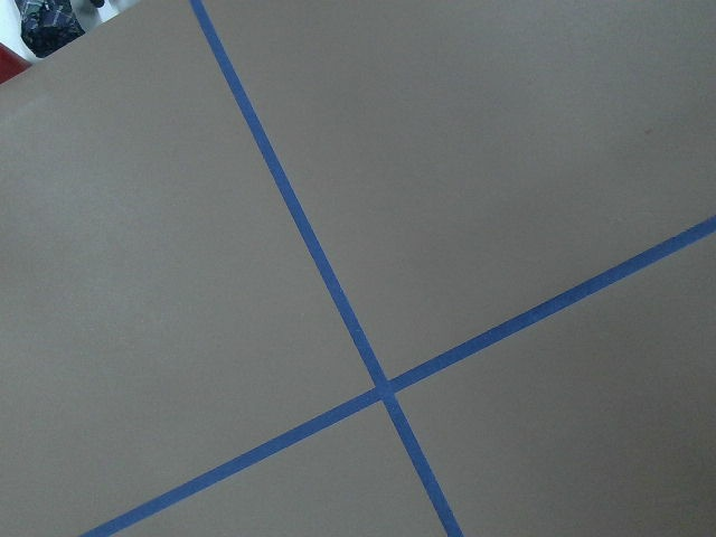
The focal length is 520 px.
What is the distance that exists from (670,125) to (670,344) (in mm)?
159

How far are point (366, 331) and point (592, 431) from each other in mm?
173

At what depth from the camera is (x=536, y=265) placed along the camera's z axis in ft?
1.252

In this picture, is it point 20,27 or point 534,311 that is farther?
point 20,27

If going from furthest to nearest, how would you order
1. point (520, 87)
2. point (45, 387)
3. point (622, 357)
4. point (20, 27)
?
point (20, 27), point (45, 387), point (520, 87), point (622, 357)

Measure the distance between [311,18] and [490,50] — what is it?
0.495 feet

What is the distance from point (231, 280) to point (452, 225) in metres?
0.179

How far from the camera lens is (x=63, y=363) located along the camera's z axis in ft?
1.405

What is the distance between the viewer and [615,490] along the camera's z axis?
354mm

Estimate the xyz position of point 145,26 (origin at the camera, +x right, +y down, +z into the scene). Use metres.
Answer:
(-0.188, -0.217, 0.460)

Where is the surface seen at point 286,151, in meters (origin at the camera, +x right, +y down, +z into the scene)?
(-0.058, -0.098, 0.424)

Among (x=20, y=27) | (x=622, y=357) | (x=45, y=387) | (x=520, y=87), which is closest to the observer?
(x=622, y=357)

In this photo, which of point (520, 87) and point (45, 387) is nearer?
point (520, 87)

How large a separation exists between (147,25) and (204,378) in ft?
1.030

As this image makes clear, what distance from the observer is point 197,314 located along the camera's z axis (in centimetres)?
41.6

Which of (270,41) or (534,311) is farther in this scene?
(270,41)

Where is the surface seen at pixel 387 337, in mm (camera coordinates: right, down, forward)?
(22, 49, 391)

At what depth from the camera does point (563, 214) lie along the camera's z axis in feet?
1.258

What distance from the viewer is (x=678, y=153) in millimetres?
377

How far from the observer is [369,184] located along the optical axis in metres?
0.409

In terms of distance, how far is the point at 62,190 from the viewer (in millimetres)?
450

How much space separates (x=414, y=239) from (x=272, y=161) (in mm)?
133

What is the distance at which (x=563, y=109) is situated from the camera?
39.4 centimetres
